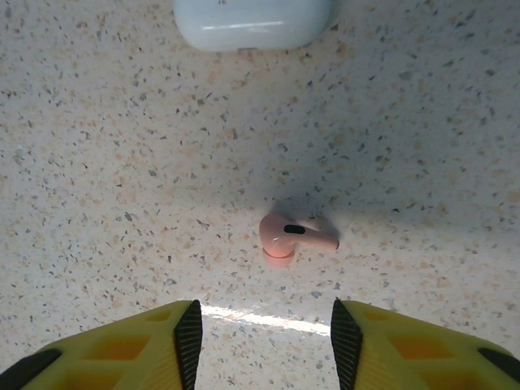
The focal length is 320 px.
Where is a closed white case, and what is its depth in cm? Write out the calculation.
Position in the image: (253, 19)
Opposite edges: (177, 26), (325, 26)
Apparent size = 325 - 177 = 148 px
Actual size ≈ 5.5 cm
Distance from the camera = focal length × actual size / apparent size = 320 × 5.5 / 148 = 11.9 cm
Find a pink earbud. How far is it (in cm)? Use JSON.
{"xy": [292, 237], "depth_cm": 12.9}
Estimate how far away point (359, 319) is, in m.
0.075
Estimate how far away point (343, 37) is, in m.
0.121
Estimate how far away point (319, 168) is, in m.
0.130
